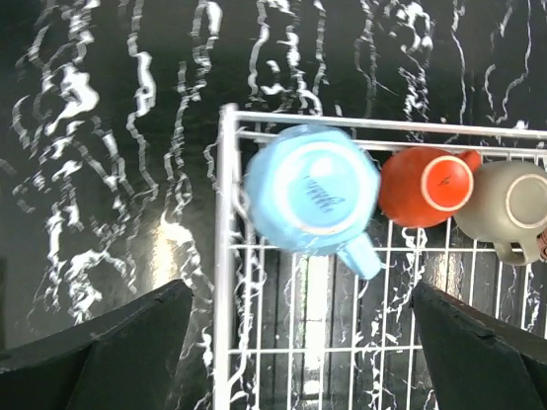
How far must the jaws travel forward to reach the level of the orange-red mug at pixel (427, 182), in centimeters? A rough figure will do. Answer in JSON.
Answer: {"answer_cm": 12}
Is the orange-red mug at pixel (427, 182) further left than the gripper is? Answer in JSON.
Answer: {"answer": false}
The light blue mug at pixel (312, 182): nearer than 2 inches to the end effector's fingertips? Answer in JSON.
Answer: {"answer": false}
